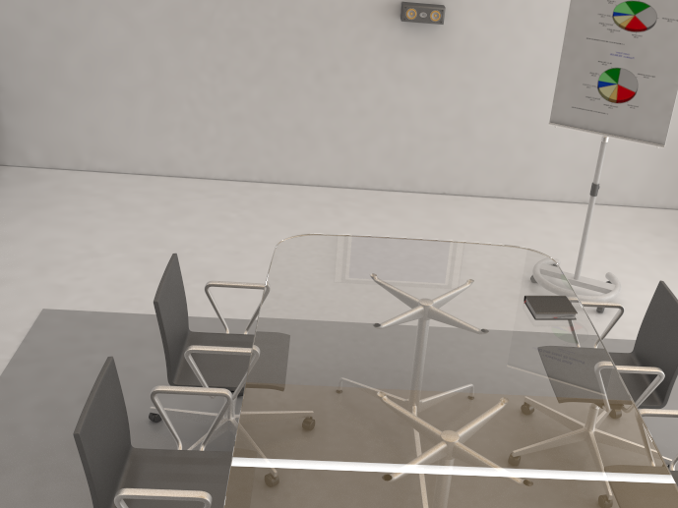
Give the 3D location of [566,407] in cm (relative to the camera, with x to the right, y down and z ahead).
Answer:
(79, 53, 299)

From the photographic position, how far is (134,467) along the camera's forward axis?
3032 mm

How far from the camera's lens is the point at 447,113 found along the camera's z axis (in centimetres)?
647

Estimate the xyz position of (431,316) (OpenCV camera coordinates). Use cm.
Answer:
(37, 25, 350)

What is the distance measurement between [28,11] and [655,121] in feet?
14.0

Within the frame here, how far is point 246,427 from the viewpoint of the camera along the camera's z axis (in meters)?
2.78

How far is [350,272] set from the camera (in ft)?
12.5

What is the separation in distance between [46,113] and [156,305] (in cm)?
369

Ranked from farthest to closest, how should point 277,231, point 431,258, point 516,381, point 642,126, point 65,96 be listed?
point 65,96 > point 277,231 > point 642,126 > point 431,258 > point 516,381

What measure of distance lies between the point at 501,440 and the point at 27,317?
291 centimetres

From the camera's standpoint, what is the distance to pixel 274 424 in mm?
2805

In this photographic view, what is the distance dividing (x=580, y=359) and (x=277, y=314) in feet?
3.88

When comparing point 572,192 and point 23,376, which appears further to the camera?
point 572,192

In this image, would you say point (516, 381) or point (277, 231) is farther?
point (277, 231)

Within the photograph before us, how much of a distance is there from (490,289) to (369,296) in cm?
54

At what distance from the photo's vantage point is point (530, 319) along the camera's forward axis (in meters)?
3.53

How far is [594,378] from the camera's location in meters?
3.16

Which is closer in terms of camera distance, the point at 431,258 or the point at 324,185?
the point at 431,258

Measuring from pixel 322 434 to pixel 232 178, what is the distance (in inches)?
164

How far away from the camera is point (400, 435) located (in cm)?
279

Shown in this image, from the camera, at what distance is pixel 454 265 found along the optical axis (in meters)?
3.94

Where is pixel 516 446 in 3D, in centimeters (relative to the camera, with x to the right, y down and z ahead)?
(57, 62, 277)

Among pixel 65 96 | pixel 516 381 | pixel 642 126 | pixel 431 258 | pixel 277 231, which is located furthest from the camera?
pixel 65 96
